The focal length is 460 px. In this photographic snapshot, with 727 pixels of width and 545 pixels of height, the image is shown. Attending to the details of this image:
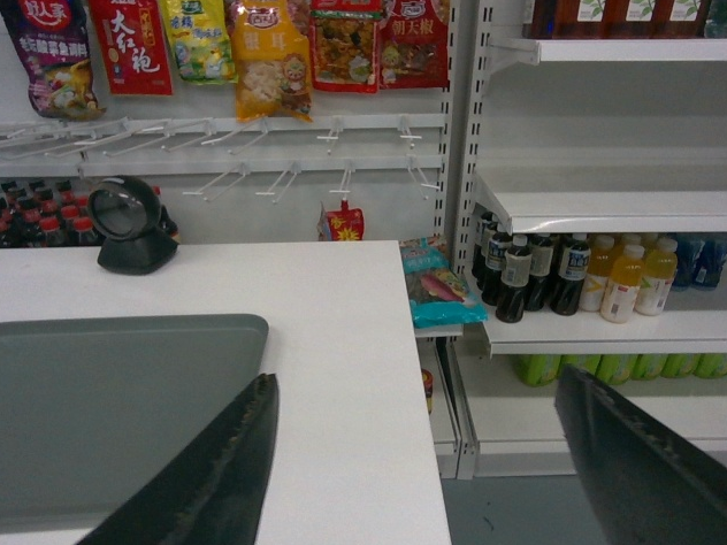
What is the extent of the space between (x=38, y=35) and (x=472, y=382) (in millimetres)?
1267

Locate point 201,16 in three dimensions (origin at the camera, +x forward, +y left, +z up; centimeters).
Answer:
(94.8, 32.8, 52.1)

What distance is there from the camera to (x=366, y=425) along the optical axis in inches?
16.61

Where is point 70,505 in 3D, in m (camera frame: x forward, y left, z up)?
(0.354, 0.226, -0.180)

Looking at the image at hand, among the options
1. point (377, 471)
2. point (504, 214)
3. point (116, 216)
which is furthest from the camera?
point (504, 214)

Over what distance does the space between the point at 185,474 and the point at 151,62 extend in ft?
3.66

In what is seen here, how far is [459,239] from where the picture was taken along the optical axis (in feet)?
4.06

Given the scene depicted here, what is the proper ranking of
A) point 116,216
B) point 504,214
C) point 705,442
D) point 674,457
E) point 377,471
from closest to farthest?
point 674,457, point 377,471, point 116,216, point 504,214, point 705,442

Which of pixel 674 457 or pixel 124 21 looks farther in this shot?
pixel 124 21

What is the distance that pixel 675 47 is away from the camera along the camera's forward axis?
27.68 inches

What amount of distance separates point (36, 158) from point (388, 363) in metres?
1.08

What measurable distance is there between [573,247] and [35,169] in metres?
1.27

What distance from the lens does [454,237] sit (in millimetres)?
1241

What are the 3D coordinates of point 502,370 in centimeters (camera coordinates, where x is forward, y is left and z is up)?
(127.2, -38.7, -27.5)

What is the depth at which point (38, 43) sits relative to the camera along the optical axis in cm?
96.4

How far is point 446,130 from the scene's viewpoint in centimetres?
110.8

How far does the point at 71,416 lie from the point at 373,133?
873 mm

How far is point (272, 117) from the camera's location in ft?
3.49

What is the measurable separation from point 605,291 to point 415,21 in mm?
721

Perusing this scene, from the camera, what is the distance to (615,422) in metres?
0.08

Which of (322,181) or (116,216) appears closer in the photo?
(116,216)

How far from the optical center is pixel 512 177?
106.4 centimetres

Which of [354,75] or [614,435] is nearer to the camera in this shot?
[614,435]
